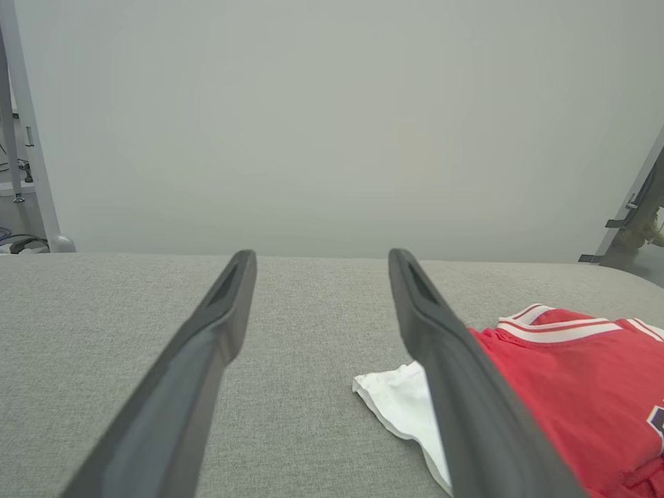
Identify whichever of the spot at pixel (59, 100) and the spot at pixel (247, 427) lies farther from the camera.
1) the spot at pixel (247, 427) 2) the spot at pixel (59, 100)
2

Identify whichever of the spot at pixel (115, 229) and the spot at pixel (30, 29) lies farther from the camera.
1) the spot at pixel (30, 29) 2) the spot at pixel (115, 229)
2

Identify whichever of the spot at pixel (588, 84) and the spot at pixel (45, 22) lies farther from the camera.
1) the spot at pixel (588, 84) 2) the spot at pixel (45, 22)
1

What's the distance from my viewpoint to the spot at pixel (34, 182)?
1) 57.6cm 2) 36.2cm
1

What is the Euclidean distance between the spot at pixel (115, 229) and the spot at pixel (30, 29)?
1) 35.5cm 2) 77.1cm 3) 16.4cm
1

